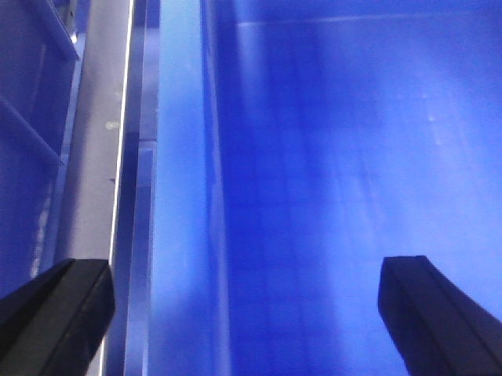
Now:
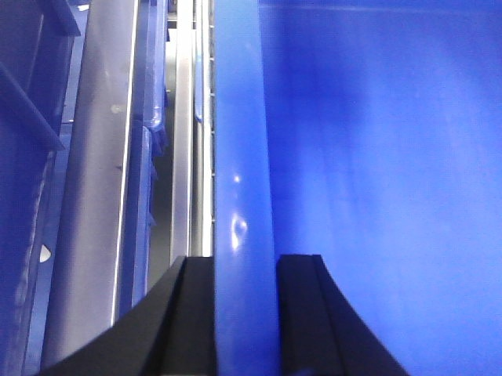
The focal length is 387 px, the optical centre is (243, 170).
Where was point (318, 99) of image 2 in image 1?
[307, 109]
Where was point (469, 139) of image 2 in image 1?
[460, 143]
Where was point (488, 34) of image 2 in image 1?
[479, 38]
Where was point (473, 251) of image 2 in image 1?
[464, 254]
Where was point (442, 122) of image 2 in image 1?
[432, 127]
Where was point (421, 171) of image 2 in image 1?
[410, 176]
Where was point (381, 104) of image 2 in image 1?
[369, 111]
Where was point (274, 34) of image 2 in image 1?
[264, 49]
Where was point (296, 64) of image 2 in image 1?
[285, 76]
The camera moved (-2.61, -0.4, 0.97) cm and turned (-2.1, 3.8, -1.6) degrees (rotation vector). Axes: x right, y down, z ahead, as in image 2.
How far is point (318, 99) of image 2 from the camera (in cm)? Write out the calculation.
Same point in image 1: (307, 109)
Lens distortion: small
Without the rotation = (307, 109) rotated by (2.1, -3.8, 1.6) degrees = (283, 96)
Parallax in x = 283 - 318 = -35 px
Pixels from centre = 283 - 243 = 40 px
Depth = (focal length * move right - pixels from centre * move ahead) / parallax = (387 * (-2.61) - 40 * 0.97) / (-35) = (-1010.07 - 38.8) / (-35) = -1048.87 / (-35) = 30.0 cm
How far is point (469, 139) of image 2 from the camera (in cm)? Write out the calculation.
Same point in image 1: (460, 143)
Lens distortion: small
Without the rotation = (460, 143) rotated by (2.1, -3.8, 1.6) degrees = (429, 135)
Parallax in x = 429 - 469 = -40 px
Pixels from centre = 429 - 243 = 186 px
Depth = (focal length * move right - pixels from centre * move ahead) / parallax = (387 * (-2.61) - 186 * 0.97) / (-40) = (-1010.07 - 180.42) / (-40) = -1190.49 / (-40) = 29.8 cm
